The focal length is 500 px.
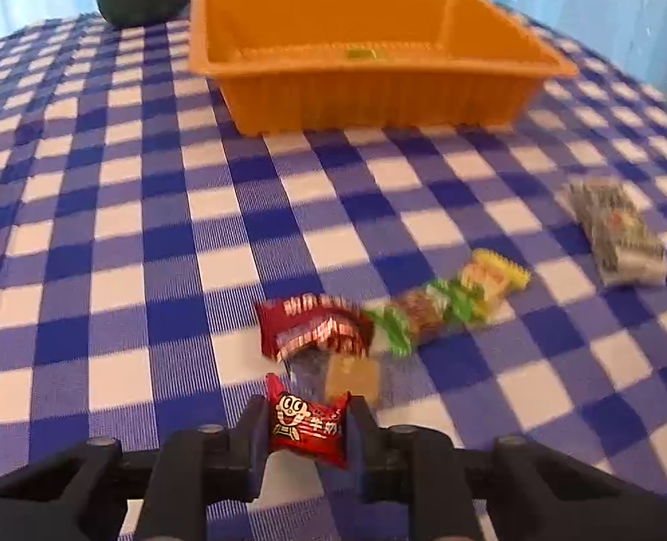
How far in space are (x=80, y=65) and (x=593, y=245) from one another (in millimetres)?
491

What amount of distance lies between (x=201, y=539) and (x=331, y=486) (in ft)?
0.38

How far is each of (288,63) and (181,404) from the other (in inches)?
7.91

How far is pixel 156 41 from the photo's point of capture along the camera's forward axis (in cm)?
48.7

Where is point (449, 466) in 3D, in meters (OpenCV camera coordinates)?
(0.021, 0.035, 0.084)

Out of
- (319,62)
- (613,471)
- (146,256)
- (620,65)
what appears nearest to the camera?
(613,471)

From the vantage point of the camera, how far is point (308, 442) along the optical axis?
132 millimetres

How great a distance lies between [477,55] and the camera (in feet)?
1.38

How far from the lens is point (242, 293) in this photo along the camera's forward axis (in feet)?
0.76

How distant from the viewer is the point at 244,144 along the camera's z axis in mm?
326

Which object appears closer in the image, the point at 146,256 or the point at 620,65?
the point at 146,256

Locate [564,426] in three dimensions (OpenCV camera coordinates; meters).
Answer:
(0.097, 0.064, 0.185)

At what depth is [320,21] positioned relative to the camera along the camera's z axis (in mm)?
436

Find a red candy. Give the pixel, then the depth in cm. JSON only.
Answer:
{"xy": [307, 429], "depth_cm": 13.5}

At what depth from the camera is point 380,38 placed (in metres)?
0.46

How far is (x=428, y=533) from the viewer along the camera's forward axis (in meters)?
0.06

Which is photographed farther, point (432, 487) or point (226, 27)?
point (226, 27)

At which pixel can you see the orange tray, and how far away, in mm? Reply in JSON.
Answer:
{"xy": [376, 97], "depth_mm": 320}

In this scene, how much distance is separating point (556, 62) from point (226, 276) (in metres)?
0.28
